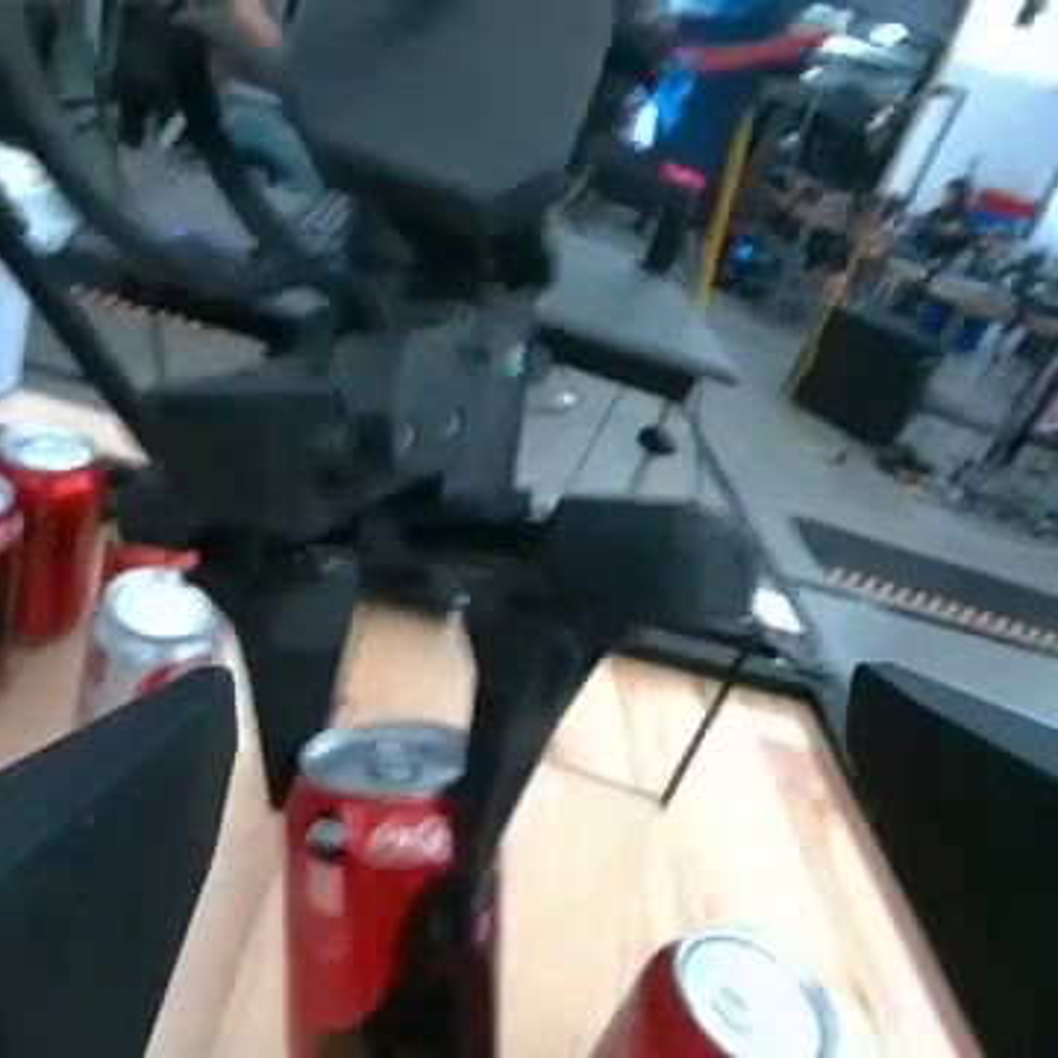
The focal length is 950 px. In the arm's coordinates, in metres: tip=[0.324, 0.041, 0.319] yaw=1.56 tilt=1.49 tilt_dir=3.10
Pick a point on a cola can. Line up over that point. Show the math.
Cola can: pixel (721, 1000)
Where the gripper would land: below the image
Gap right in the image ≈ 0.125 m
Gap up in the image ≈ 0.113 m
Image right, in the arm's axes = (cos(yaw), sin(yaw)) = (cos(1.56), sin(1.56)) = (0.011, 1.000)
Image up, in the arm's axes = (-sin(yaw), cos(yaw)) = (-1.000, 0.011)
Move = gap right * image right + gap up * image up = 0.125 * (0.011, 1.000) + 0.113 * (-1.000, 0.011) = (-0.112, 0.126) m
Target = tip + move = (0.324, 0.041) + (-0.112, 0.126) = (0.212, 0.167) m
Distance to move = sqrt((-0.112)^2 + 0.126^2) = 0.169 m
Lined up before moving (within 0.02 m)? 0.169 >= 0.02, so no
